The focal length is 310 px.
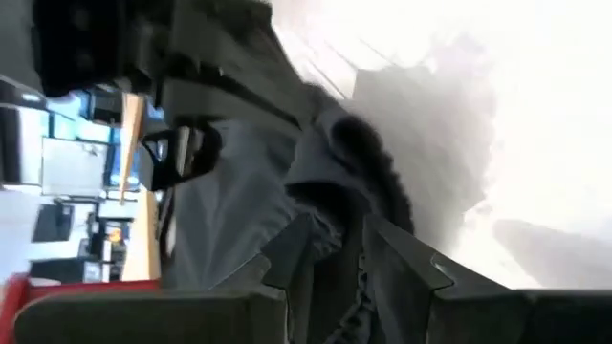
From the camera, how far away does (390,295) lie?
7.7 cm

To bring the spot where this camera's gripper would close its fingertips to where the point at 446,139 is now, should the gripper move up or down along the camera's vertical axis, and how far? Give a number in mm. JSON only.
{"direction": "up", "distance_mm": 36}

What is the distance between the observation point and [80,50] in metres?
0.14

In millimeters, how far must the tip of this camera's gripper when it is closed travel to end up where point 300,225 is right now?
21

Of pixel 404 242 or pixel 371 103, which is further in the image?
pixel 371 103

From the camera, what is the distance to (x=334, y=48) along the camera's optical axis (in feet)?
0.72

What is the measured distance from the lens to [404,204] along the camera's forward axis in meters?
0.16

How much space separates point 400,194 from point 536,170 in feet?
0.20

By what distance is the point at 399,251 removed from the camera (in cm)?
7.4

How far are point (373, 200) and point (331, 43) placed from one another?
0.418 feet

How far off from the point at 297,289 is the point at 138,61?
15.4 centimetres

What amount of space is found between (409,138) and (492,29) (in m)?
0.06

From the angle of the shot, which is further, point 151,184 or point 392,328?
point 151,184

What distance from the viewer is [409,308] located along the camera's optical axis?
0.07 meters

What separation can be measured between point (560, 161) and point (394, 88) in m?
0.09

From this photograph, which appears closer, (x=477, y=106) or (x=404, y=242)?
(x=404, y=242)

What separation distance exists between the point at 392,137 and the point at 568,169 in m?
0.08

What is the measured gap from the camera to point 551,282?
4.03 inches

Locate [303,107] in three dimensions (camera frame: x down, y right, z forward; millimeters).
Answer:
(-32, -2, 144)

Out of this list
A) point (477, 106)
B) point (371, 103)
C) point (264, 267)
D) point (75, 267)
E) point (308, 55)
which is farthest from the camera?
point (75, 267)

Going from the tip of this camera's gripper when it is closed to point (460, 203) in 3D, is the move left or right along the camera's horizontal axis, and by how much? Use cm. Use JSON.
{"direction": "right", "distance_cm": 5.5}

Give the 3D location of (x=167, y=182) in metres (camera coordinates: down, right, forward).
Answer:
(0.005, -0.093, 0.204)

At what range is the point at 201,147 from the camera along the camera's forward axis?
0.23 m

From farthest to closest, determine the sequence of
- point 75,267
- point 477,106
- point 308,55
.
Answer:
point 75,267 > point 308,55 > point 477,106

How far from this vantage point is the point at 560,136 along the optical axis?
4.14 inches

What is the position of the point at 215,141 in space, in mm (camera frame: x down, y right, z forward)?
(-25, -70, 233)

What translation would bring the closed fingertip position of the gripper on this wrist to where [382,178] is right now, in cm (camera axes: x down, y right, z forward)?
(-1.8, 3.0, 5.9)
